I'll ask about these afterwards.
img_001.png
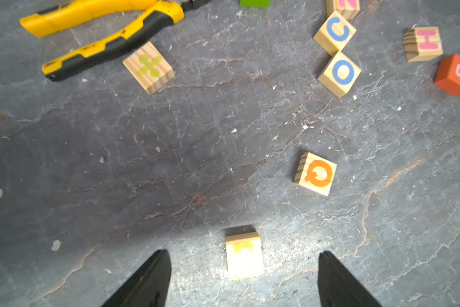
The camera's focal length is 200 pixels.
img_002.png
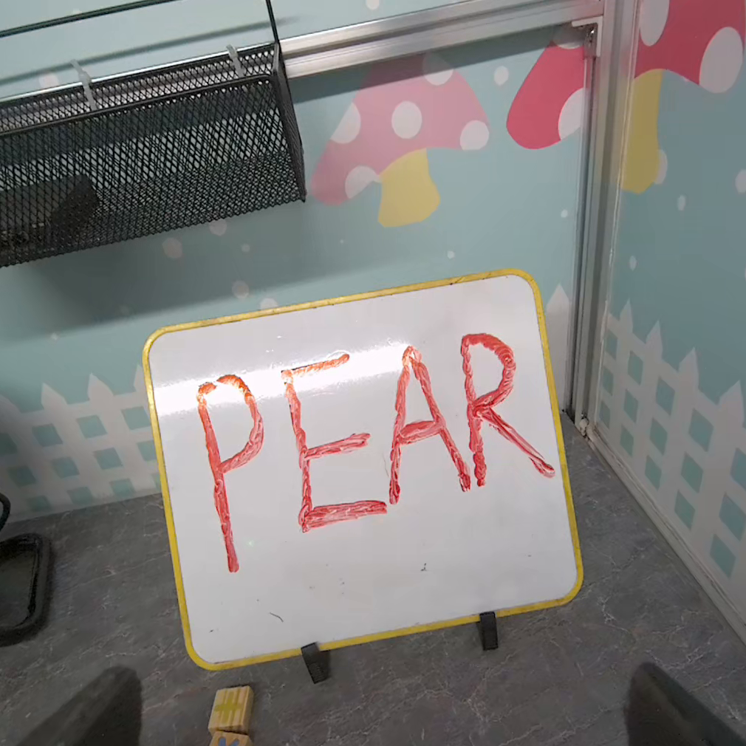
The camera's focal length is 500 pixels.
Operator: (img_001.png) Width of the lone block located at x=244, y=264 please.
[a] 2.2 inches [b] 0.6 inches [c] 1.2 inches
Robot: c
